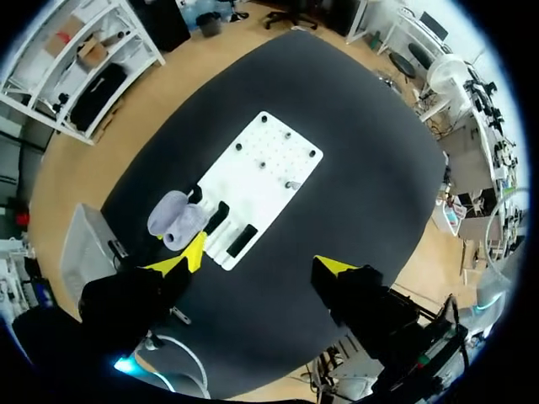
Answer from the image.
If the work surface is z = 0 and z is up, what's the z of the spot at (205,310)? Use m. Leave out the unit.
0.00
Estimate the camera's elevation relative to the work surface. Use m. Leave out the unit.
0.33
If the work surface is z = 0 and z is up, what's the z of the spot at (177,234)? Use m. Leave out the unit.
0.19
